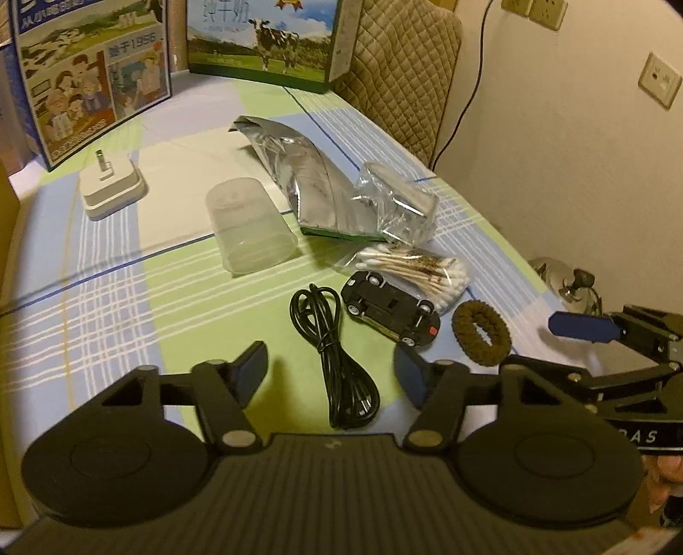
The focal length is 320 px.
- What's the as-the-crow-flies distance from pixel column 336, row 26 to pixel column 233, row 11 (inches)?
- About 6.8 in, straight-line.
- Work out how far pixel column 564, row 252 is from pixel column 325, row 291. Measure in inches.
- roughly 28.7 in
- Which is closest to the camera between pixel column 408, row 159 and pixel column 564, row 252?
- It's pixel column 408, row 159.
